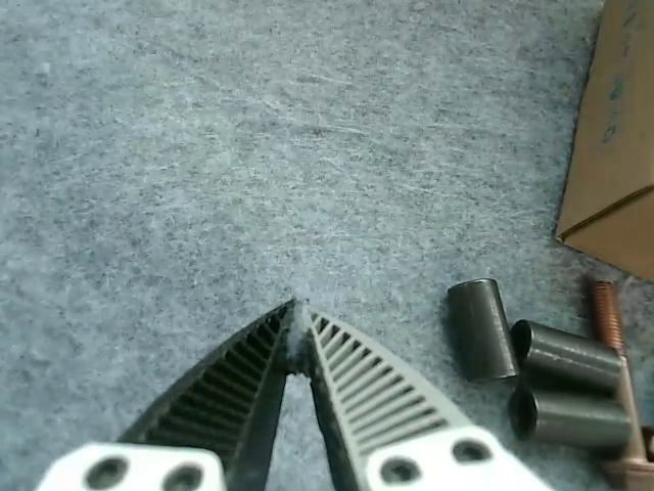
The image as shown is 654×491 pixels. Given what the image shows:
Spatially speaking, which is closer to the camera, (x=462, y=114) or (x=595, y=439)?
(x=595, y=439)

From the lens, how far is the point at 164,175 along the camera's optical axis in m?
0.174

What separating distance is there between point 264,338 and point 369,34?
15.9 cm

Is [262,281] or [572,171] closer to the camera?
[262,281]

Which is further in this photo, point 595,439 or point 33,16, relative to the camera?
point 33,16

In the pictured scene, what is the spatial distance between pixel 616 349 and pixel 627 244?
3.8cm

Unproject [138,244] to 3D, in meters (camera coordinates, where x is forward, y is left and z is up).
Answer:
(0.163, 0.067, 0.000)

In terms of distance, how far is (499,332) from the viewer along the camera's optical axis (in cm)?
15.5

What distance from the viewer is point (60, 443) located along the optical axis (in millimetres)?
139

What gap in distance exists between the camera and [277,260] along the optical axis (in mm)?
168

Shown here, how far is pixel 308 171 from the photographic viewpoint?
183 millimetres

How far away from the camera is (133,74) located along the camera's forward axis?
18.8cm

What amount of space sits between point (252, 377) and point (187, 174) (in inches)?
3.98

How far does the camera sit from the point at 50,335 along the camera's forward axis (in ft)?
0.490

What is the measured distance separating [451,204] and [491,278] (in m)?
0.033

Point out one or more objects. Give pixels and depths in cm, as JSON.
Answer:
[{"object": "box", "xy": [617, 154], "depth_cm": 16.6}]

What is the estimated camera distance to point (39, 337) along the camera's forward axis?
0.488 feet

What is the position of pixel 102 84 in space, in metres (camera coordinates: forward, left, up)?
(0.184, 0.090, 0.064)
